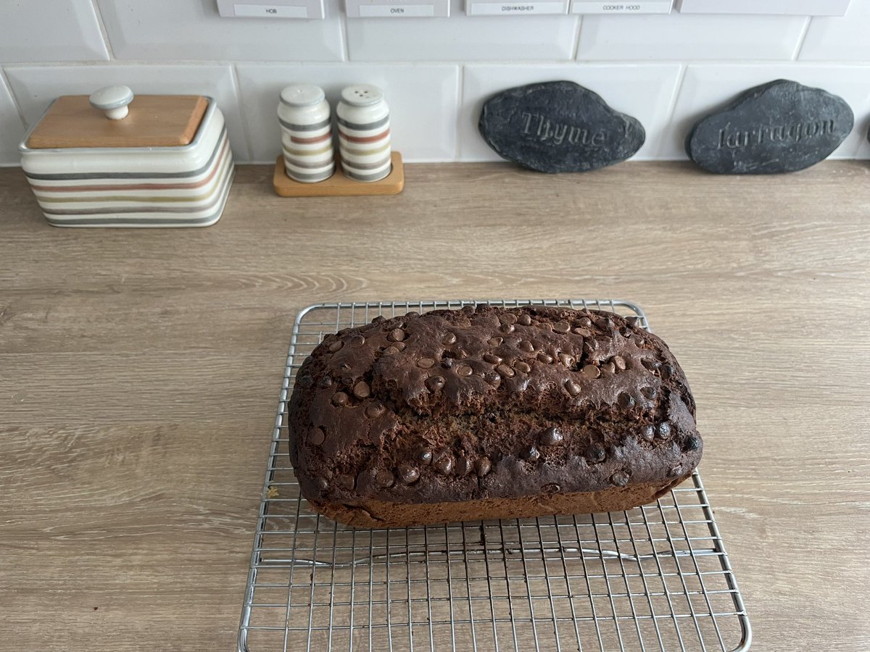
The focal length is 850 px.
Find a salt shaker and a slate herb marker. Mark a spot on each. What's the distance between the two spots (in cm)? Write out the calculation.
Salt shaker: at (306, 133), depth ≈ 70.3 cm
Slate herb marker: at (771, 131), depth ≈ 75.2 cm
Difference in the image plane ≈ 40.6 cm
Depth difference = 75.2 − 70.3 = 4.9 cm
Straight-line distance = √(difference in the image plane² + depth difference²) = √(40.6² + 4.9²) = 40.9 cm
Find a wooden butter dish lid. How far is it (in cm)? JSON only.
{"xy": [117, 121], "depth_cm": 67.3}
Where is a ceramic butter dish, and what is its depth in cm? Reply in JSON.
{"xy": [129, 161], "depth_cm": 65.9}
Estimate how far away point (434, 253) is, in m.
0.697
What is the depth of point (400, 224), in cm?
72.2
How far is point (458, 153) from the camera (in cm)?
78.2
